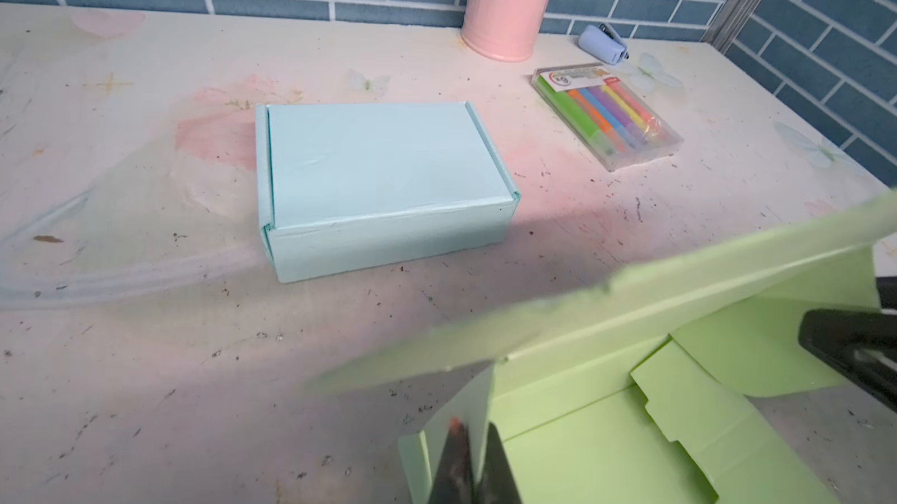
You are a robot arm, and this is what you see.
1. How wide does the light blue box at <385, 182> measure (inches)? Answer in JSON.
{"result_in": 6.1}
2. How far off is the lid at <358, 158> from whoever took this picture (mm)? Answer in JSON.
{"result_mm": 241}
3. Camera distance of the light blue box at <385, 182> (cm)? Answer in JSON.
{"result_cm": 23.4}
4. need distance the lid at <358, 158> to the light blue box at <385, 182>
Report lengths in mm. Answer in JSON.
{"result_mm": 25}
